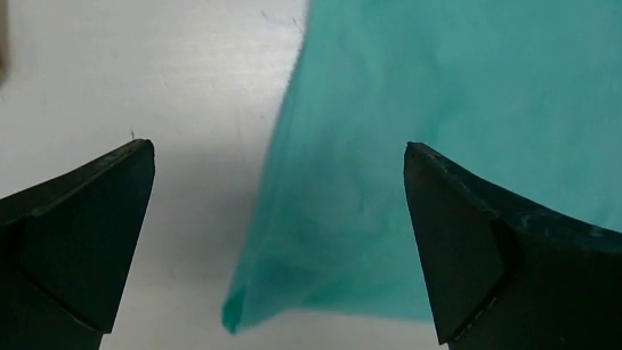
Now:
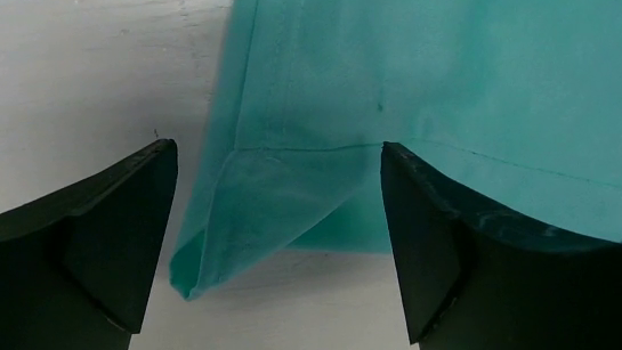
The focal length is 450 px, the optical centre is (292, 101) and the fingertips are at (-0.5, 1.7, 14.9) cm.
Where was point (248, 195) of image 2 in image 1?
[275, 262]
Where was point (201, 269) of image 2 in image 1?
[243, 313]
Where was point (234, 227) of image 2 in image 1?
[265, 282]
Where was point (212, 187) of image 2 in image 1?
[253, 258]
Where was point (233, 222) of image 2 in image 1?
[265, 279]
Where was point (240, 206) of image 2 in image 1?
[270, 269]
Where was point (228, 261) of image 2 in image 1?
[262, 305]
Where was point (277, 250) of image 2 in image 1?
[297, 304]
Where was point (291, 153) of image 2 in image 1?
[305, 238]
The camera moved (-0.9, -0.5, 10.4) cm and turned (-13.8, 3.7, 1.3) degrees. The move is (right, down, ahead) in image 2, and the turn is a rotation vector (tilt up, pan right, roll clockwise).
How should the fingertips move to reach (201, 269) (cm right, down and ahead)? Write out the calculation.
Match in image 1: (243, 313)
Lens distortion: small
Without the rotation = (243, 313) rotated by (13.8, -3.7, -1.3) degrees = (222, 194)
Disparity in y = 194 - 269 = -75 px
Pixels from centre = 194 - 101 = 93 px
Depth = (focal length * move down - pixels from centre * move ahead) / disparity = (450 * (-0.5) - 93 * 10.4) / (-75) = (-225 - 967.2) / (-75) = -1192.2 / (-75) = 15.9 cm
Right of the camera = (x - centre x) * depth / focal length = (201 - 292) * 15.9 / 450 = -3.2 cm
Down from the camera = (y - centre y) * depth / focal length = (269 - 101) * 15.9 / 450 = 5.9 cm
From the fingertips = (right, down, depth) - fingertips = (-3.2, 5.9, 15.9) - (-0.5, 1.7, 14.9) = (-2.7, 4.2, 1.0) cm
Between the fingers? no
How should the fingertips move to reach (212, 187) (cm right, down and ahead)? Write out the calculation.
Match in image 1: (253, 258)
Lens distortion: small
Without the rotation = (253, 258) rotated by (13.8, -3.7, -1.3) degrees = (228, 146)
Disparity in y = 146 - 187 = -41 px
Pixels from centre = 146 - 101 = 45 px
Depth = (focal length * move down - pixels from centre * move ahead) / disparity = (450 * (-0.5) - 45 * 10.4) / (-41) = (-225 - 468) / (-41) = -693 / (-41) = 16.9 cm
Right of the camera = (x - centre x) * depth / focal length = (212 - 292) * 16.9 / 450 = -3.0 cm
Down from the camera = (y - centre y) * depth / focal length = (187 - 101) * 16.9 / 450 = 3.2 cm
From the fingertips = (right, down, depth) - fingertips = (-3.0, 3.2, 16.9) - (-0.5, 1.7, 14.9) = (-2.5, 1.5, 2.0) cm
Between the fingers? no
